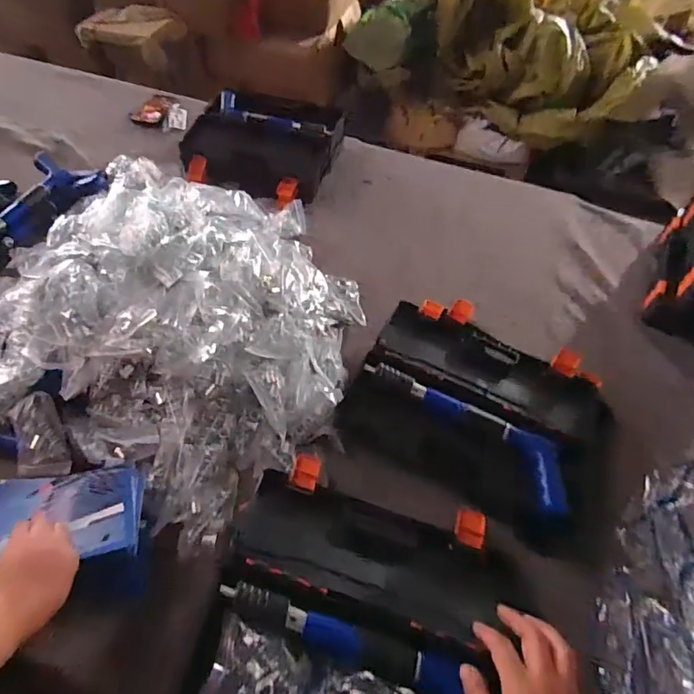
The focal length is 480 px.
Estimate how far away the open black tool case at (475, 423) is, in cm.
77.2
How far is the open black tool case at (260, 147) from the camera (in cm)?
119.2
